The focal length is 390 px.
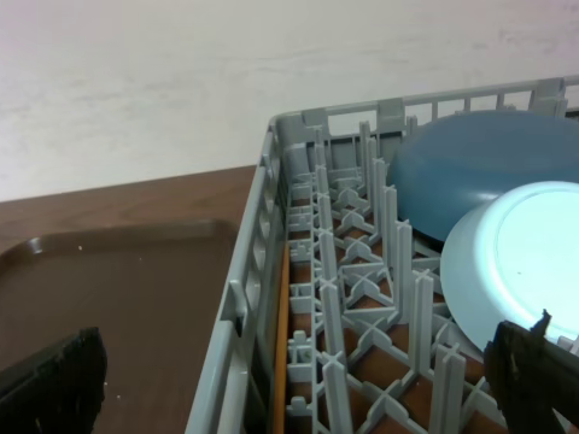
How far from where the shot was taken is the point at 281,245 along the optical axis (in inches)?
14.62

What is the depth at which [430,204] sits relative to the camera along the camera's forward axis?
30.8cm

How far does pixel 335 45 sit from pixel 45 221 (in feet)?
1.564

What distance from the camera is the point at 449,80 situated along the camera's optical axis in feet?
1.811

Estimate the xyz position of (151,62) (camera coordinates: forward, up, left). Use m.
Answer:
(0.539, 0.215, 0.191)

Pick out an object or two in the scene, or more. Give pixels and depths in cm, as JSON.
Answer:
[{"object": "wooden stick", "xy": [284, 350], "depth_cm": 27.8}]

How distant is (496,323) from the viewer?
210 millimetres

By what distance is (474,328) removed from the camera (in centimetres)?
23.0

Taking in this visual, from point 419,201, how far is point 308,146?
0.225 metres

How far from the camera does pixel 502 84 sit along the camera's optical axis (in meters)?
0.456

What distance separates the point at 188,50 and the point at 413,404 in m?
0.501

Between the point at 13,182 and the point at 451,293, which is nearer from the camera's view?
the point at 451,293

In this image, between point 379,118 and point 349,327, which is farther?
point 379,118

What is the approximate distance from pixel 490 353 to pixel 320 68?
509mm

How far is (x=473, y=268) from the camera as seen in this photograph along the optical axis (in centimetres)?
22.1

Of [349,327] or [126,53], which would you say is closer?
[349,327]

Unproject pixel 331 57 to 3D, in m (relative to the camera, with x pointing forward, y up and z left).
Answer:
(0.540, 0.221, -0.058)

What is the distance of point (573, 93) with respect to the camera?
1.497 feet
